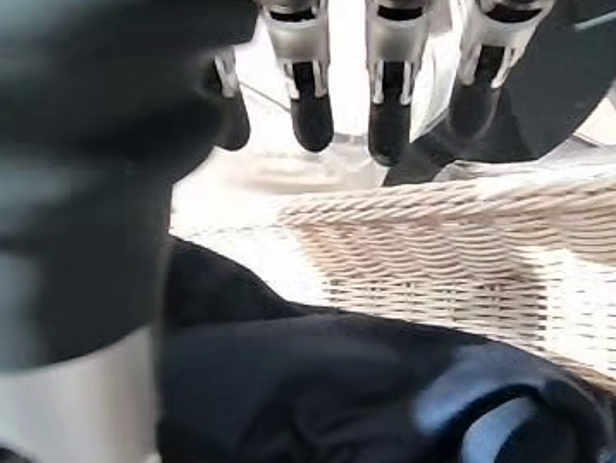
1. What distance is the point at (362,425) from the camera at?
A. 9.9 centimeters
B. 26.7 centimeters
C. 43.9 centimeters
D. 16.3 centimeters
D
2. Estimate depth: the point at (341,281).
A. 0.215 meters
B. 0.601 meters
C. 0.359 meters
C
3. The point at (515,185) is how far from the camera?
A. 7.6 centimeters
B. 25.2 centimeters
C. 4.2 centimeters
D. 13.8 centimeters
B
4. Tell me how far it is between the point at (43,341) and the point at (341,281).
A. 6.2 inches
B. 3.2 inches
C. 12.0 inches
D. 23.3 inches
C
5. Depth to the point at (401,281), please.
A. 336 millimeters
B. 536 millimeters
A
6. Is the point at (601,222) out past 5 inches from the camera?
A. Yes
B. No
A
